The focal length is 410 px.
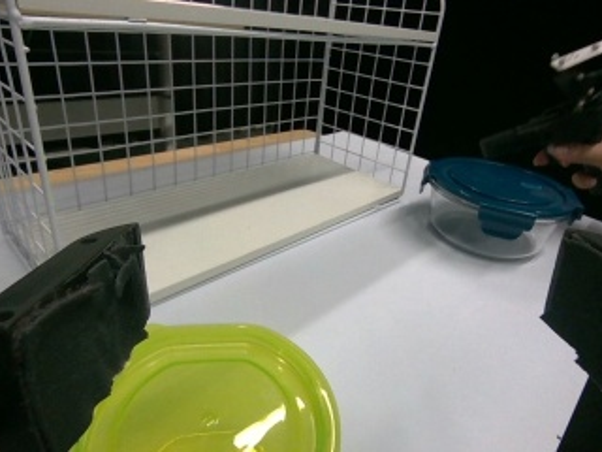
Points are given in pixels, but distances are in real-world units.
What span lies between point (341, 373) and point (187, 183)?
0.294 metres

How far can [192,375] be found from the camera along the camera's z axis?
183 mm

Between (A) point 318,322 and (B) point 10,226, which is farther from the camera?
(B) point 10,226

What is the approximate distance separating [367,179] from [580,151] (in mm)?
244

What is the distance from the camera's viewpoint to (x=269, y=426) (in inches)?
6.43

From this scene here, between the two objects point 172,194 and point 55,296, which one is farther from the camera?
point 172,194

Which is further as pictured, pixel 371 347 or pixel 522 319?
pixel 522 319

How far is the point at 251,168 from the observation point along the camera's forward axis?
20.98 inches

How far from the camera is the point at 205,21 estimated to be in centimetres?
24.5

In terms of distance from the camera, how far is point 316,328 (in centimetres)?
30.1

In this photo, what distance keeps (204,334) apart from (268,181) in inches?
12.47

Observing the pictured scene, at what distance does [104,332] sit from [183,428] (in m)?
0.102

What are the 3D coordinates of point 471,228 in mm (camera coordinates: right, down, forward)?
(182, 3, 432)

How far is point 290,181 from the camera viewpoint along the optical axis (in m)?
0.507

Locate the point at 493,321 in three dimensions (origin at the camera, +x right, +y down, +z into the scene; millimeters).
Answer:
(158, 78, 329)

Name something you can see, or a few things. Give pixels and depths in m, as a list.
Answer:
- yellow-green lid (209, 396): 0.174 m

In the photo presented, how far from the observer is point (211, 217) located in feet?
1.329

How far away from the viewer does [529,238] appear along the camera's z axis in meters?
0.422
